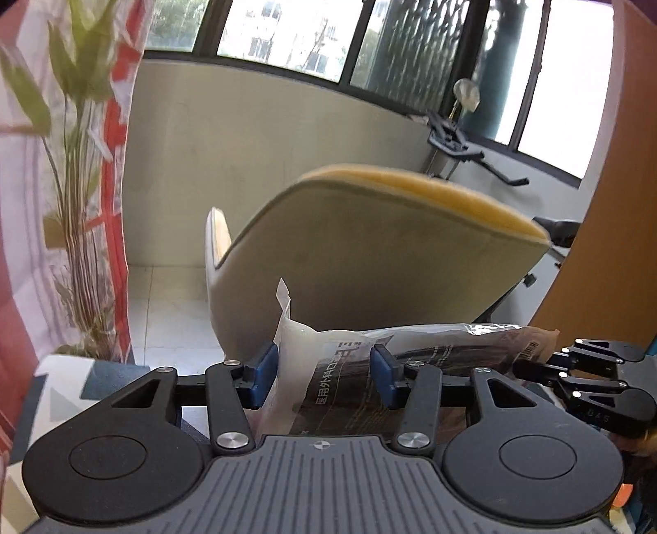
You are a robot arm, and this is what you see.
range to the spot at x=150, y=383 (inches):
3.2
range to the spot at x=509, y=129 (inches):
52.3
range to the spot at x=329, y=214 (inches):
9.7
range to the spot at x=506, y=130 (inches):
53.0
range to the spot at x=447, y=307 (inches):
14.8
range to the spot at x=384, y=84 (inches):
59.1
